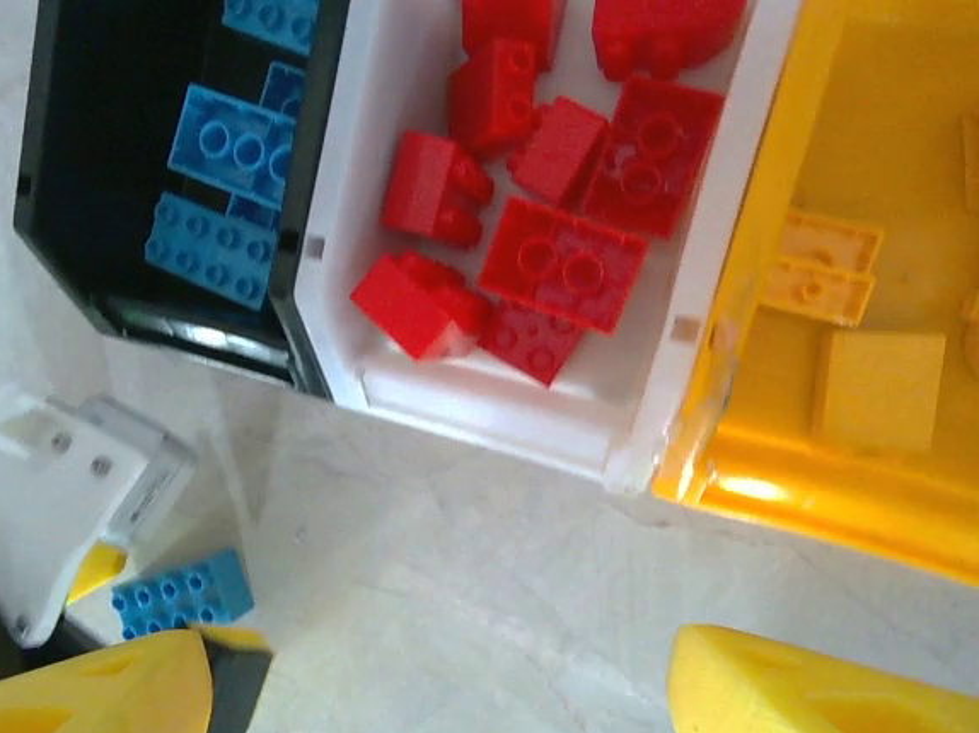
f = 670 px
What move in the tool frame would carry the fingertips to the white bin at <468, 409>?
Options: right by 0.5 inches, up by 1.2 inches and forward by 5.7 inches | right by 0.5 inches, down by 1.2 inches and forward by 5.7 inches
right by 0.5 inches, down by 1.2 inches and forward by 5.7 inches

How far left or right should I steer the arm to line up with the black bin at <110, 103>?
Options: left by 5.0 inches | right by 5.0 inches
left by 5.0 inches

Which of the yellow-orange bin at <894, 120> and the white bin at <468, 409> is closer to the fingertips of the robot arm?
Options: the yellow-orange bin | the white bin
the white bin

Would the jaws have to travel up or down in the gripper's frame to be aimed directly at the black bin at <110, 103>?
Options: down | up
up

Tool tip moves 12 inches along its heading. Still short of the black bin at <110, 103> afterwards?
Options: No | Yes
No

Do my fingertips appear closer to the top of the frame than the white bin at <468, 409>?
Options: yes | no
no

